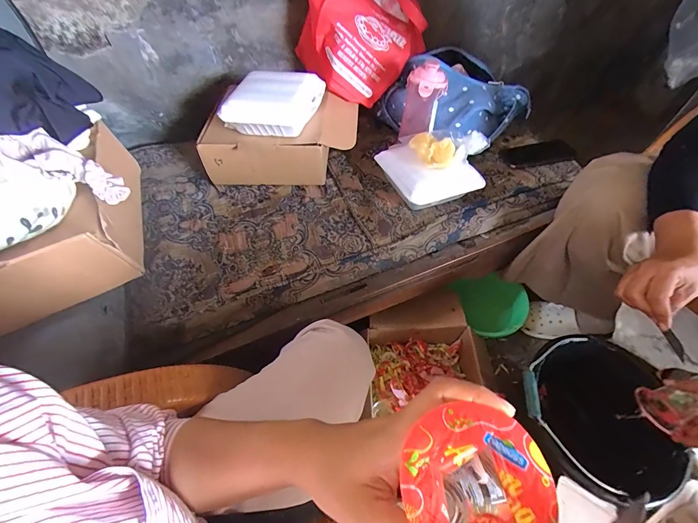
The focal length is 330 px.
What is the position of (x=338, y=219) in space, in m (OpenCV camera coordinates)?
(-0.023, -0.088, 0.707)

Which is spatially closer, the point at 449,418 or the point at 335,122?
the point at 449,418

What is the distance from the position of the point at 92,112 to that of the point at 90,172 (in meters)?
0.183

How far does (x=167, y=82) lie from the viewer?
2.588 feet

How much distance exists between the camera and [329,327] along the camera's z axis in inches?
19.67

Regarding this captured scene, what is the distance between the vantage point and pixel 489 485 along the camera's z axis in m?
0.210

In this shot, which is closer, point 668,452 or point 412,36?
point 668,452

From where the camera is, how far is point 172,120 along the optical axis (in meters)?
0.863

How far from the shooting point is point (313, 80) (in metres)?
0.707

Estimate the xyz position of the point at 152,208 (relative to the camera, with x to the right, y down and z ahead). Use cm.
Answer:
(-41.4, -11.1, 70.4)

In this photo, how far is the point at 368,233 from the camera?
672 mm

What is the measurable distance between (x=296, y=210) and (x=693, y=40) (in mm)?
1128

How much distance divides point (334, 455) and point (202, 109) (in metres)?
0.915

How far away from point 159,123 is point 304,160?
444 mm

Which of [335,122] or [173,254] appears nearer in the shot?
[173,254]

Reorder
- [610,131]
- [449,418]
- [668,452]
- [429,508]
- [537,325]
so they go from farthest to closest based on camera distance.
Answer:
[610,131]
[537,325]
[668,452]
[449,418]
[429,508]

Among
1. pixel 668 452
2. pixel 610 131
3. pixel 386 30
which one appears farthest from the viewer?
pixel 610 131

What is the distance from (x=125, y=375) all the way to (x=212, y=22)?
750mm

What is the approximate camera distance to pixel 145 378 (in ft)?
1.375

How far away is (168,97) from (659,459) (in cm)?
127.5

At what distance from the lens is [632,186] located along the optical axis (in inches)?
21.70

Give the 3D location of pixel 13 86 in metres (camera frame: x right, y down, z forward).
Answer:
(-0.334, -0.174, 0.333)

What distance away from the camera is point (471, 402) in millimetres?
182
